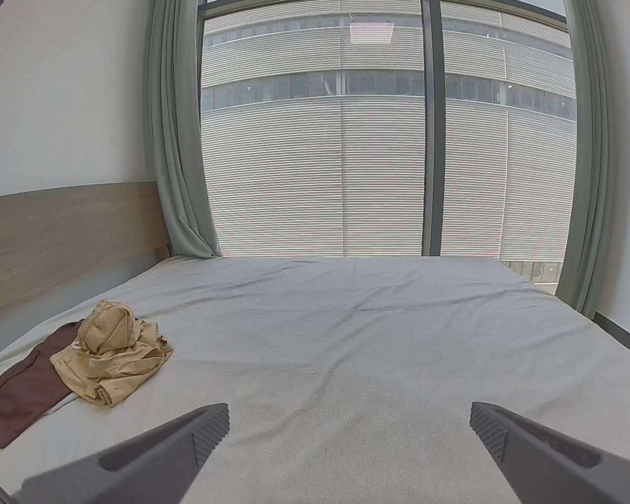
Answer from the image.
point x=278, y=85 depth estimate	1.45m
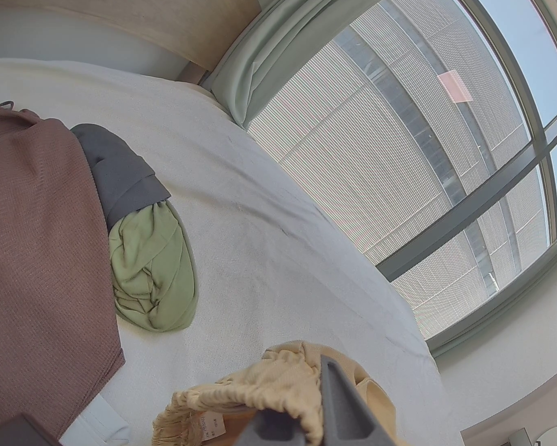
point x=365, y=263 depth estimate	1.07m
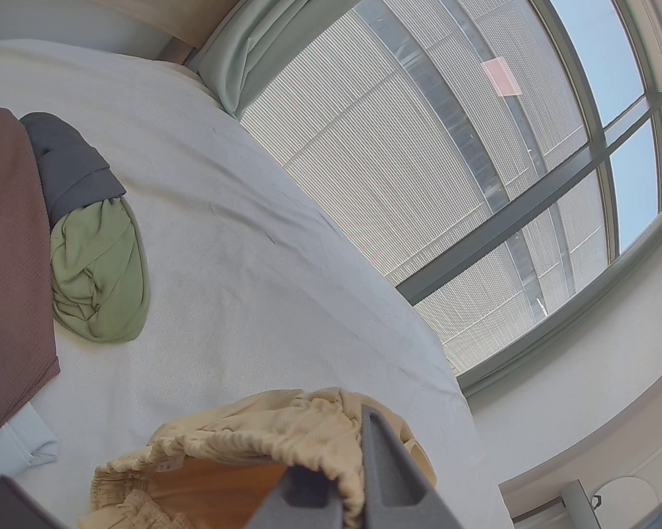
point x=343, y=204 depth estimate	1.26m
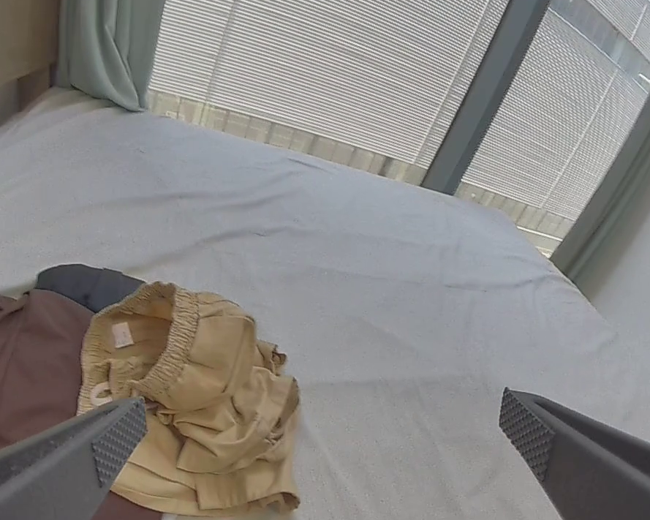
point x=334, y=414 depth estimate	0.53m
